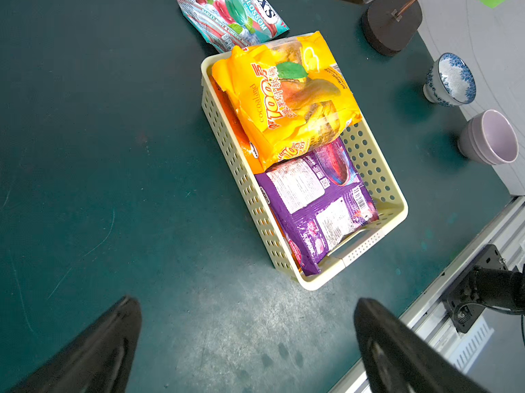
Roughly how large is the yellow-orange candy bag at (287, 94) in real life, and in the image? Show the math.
True size ≈ 13.1 cm
Endpoints: (261, 44), (315, 147)
Size in pixels = √((315 − 261)² + (147 − 44)²) = 116 px
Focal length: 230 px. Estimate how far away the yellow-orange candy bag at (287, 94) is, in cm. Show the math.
Depth = focal length × true size ÷ size in pixels = 230 × 13.1 ÷ 116 = 26.0 cm
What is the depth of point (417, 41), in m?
0.566
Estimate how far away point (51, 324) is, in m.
0.249
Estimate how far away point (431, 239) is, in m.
0.445
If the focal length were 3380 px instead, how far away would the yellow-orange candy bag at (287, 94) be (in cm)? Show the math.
Depth = focal length × true size ÷ size in pixels = 3380 × 13.1 ÷ 116 = 381.7 cm
